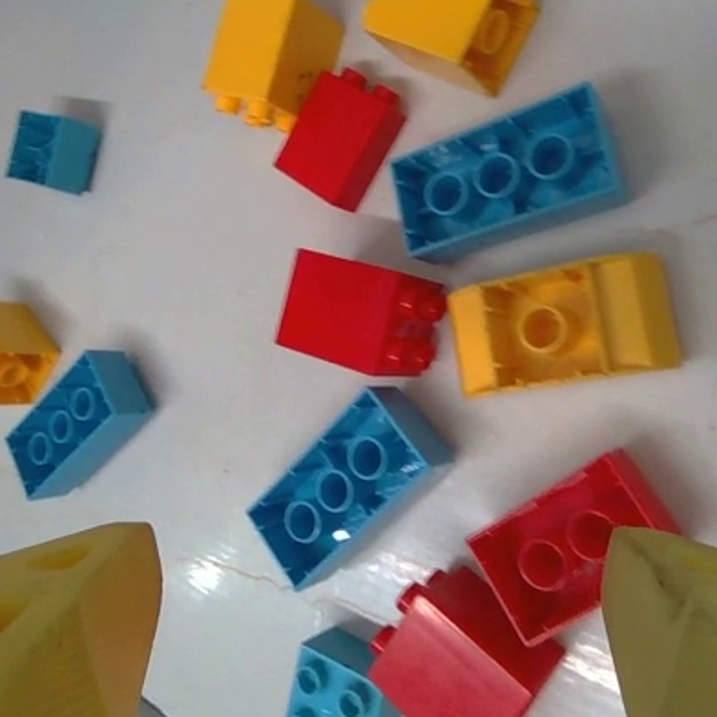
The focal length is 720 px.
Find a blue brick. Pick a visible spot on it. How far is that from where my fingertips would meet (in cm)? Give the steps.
Where the fingertips would meet: pixel (382, 561), depth ≈ 9.4 cm
Blue brick: pixel (528, 172), depth ≈ 20.7 cm
Ahead = object depth − fingertip depth = 20.7 − 9.4 = 11.3 cm
Right of the fingertips ≈ 4.4 cm
Down from the fingertips ≈ -7.2 cm
Straight-line distance = √(ahead² + right² + down²) = √(11.3² + 4.4² + (-7.2)²) = 14.1 cm
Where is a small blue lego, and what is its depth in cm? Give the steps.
Position in the image: (97, 404)
Edges: (22, 480), (134, 368)
Span in pixels = √((134 − 22)² + (480 − 368)²) = 158 px
True span ≈ 6.8 cm
Depth = focal length × true span / span in pixels = 720 × 6.8 / 158 = 31.0 cm
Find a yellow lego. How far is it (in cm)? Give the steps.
Position in the image: (581, 322)
Edges: (457, 339), (670, 306)
Span in pixels = √((670 − 457)² + (339 − 306)²) = 216 px
True span ≈ 5.8 cm
Depth = focal length × true span / span in pixels = 720 × 5.8 / 216 = 19.3 cm
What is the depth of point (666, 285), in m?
0.199
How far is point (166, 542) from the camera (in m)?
0.286
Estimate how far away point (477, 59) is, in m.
0.220
